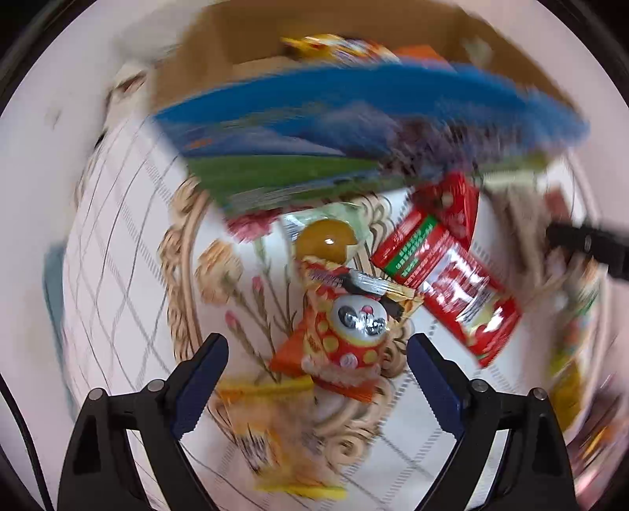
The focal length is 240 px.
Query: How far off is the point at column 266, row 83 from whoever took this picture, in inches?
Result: around 2.4 inches
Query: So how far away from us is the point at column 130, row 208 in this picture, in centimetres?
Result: around 19.4 centimetres
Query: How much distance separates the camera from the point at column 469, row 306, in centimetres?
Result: around 15.4 centimetres
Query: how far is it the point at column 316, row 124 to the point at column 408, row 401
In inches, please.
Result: around 7.5 inches
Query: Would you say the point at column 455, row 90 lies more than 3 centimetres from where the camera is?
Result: yep
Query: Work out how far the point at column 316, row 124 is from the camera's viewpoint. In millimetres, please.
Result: around 88 millimetres
